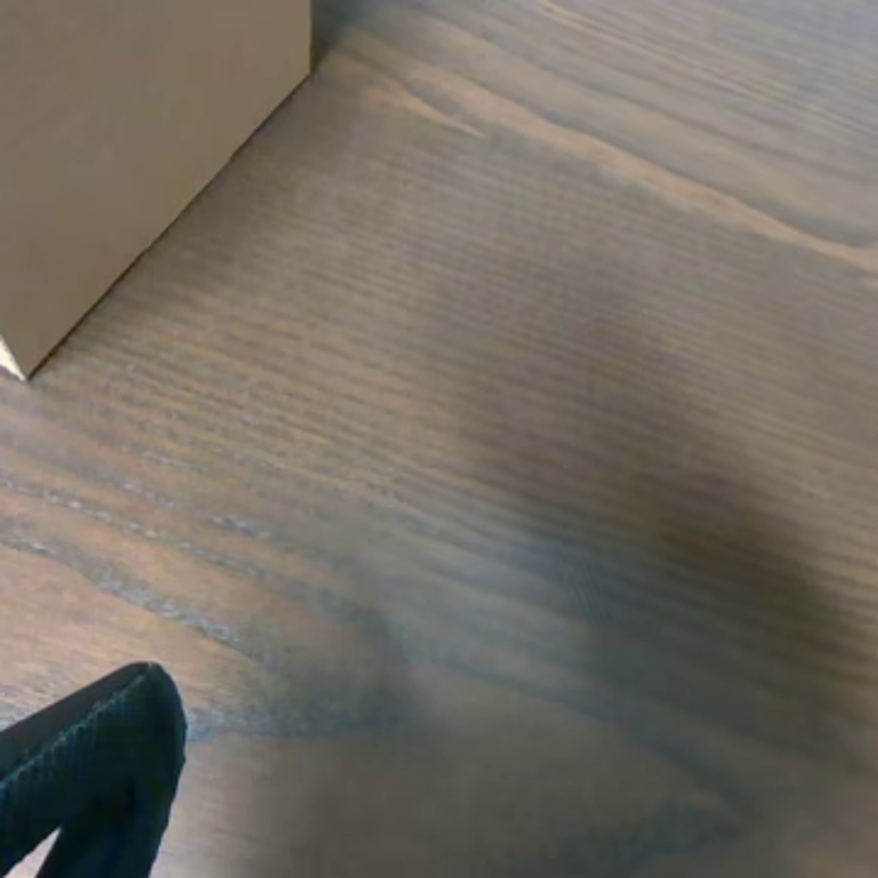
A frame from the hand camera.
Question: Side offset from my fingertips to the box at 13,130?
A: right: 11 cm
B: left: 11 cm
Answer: B

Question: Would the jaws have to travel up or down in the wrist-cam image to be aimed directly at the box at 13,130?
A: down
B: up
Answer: B

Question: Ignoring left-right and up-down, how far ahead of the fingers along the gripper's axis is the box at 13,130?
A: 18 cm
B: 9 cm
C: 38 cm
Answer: B

